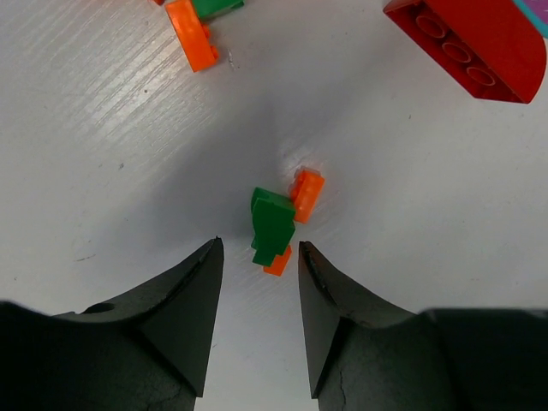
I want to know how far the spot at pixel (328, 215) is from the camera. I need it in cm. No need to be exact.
17 cm
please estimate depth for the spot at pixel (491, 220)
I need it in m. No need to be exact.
0.19 m
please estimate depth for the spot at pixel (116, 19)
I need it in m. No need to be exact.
0.13 m
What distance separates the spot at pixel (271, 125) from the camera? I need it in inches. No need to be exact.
6 in
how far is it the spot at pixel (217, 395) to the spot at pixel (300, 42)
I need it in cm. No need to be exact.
21 cm
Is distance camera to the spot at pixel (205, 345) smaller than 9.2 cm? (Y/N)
N
